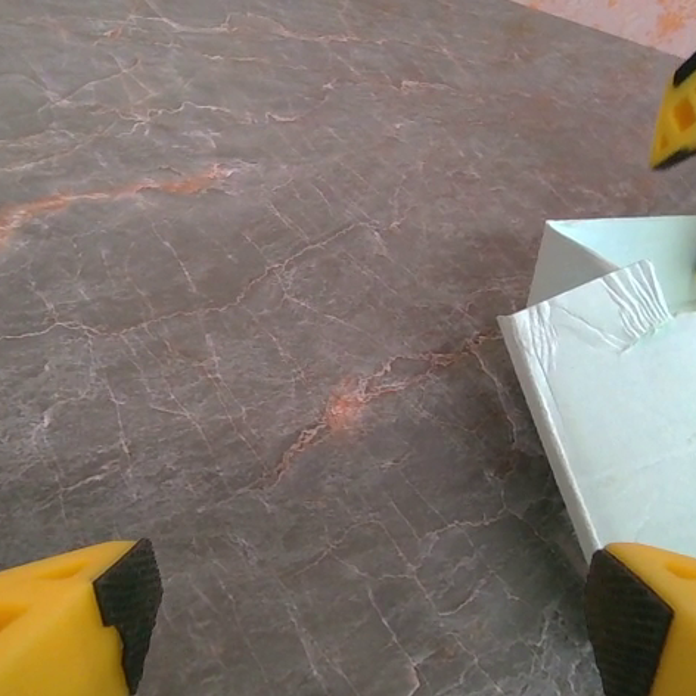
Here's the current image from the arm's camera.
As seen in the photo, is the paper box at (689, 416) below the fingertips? no
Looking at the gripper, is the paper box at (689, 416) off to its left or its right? right
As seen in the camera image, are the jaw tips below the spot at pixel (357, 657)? no
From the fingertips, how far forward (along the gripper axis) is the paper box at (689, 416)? ~1.8 in
